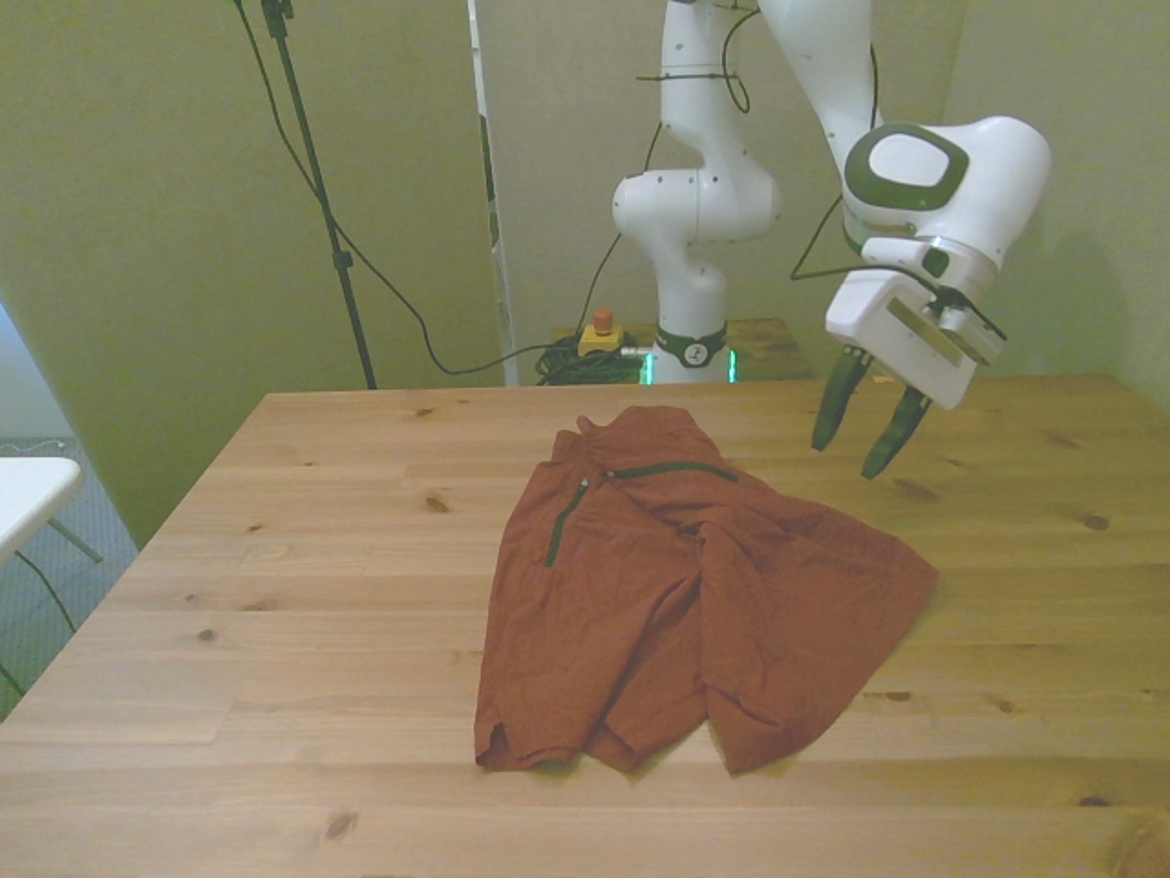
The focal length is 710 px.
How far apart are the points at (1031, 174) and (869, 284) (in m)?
0.18
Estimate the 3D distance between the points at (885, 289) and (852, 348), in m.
0.06
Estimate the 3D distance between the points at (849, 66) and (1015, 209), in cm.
25.8
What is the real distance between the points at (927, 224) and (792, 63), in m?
0.25
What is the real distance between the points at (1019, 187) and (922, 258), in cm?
12.0
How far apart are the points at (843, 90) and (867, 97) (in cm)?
2.8
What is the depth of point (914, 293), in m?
0.65
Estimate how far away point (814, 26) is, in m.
0.74
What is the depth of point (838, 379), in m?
0.68
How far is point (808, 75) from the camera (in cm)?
78.6
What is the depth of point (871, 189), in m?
0.68
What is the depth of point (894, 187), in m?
0.67
